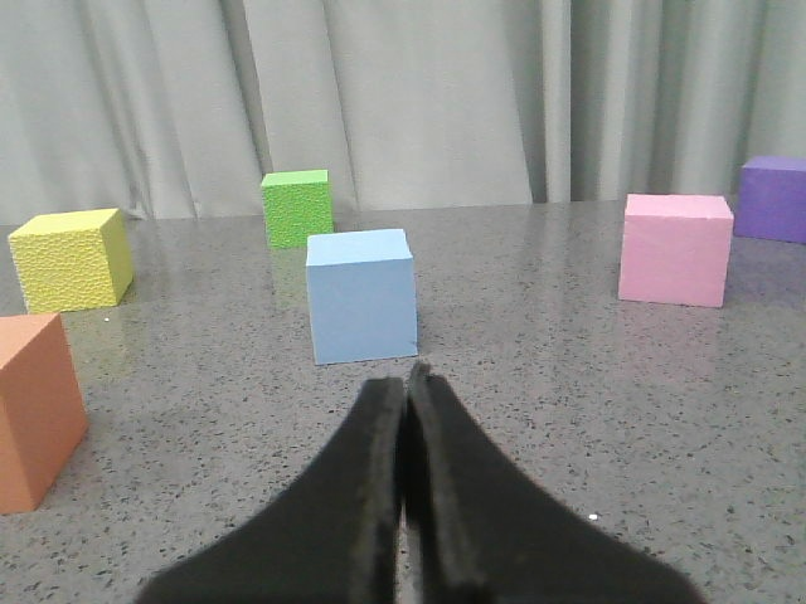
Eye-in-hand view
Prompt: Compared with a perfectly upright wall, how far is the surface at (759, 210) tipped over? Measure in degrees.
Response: 0

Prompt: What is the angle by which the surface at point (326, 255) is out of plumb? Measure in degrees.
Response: 89

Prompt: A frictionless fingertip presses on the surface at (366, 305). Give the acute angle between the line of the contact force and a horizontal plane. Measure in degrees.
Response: 1

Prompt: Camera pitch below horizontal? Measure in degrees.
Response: 22

